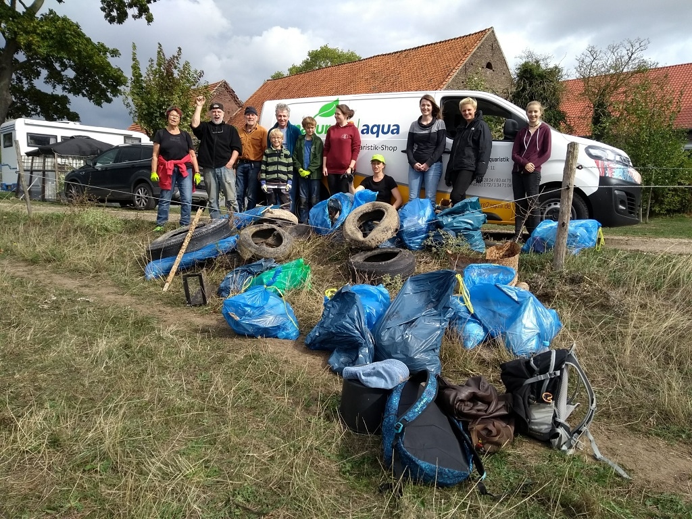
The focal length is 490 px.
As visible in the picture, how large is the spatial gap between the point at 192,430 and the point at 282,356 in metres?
1.14

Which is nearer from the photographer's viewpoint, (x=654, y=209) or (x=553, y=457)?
(x=553, y=457)

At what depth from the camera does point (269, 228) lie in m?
6.20

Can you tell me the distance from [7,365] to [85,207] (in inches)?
235

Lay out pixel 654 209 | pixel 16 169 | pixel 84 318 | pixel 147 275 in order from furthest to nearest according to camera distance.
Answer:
1. pixel 16 169
2. pixel 654 209
3. pixel 147 275
4. pixel 84 318

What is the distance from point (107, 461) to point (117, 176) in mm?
11578

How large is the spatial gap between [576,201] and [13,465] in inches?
243

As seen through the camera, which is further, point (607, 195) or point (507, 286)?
point (607, 195)

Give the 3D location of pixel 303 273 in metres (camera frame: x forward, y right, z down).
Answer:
(5.18, -0.45, 0.15)

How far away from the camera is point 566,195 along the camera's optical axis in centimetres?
464

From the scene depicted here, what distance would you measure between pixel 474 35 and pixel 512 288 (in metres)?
21.2

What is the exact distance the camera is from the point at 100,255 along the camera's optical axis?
654 cm

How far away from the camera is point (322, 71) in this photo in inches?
974

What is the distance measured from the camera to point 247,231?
5941mm

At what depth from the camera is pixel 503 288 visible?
392 cm

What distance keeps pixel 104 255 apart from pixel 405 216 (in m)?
4.02

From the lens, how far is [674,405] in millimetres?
3004

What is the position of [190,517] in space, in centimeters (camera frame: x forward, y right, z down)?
(206, -65, 108)

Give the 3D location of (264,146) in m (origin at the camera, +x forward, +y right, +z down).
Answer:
(7.23, -1.20, -1.66)

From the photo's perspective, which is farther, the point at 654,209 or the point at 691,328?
the point at 654,209

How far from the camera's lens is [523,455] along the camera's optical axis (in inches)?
102

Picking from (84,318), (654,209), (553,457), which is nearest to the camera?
(553,457)

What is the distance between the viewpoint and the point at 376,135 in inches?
291
